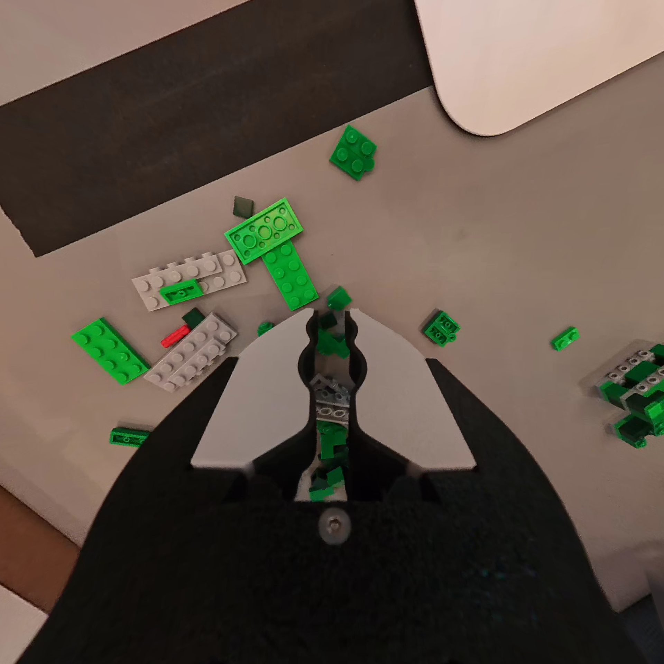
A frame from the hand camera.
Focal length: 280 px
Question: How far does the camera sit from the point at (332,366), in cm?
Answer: 16.2 centimeters

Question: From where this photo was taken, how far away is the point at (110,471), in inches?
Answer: 6.3 inches

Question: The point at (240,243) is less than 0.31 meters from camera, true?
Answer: yep

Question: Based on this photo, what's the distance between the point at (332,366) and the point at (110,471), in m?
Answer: 0.141 meters

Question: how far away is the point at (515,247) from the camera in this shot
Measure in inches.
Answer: 6.1 inches

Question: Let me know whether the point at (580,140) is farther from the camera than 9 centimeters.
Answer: yep

